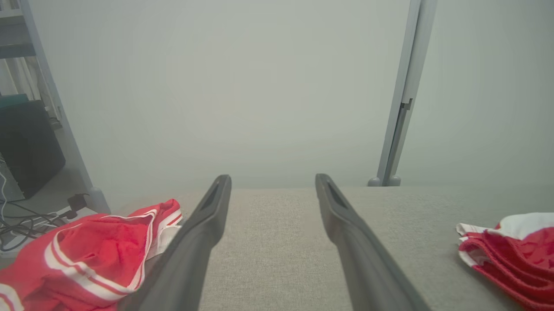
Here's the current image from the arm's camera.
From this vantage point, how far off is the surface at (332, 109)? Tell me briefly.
63.6cm or so.
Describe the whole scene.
Two dark gripper fingers reach over a plain greyish surface, with a pale panel and metal posts behind it. Crumpled red fabric with white stripes lies on the left, and red and white fabric sits at the right edge. A dark box-like object and some black cables are at the far left.
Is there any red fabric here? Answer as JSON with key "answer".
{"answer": "yes"}
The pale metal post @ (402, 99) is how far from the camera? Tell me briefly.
I'd estimate 63.9cm.
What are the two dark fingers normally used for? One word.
Gripping
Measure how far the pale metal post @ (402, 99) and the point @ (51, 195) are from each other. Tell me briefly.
I get 175.2cm.
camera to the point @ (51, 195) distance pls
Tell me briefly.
113.2cm.
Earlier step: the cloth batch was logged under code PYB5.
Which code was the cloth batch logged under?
Code PYB5
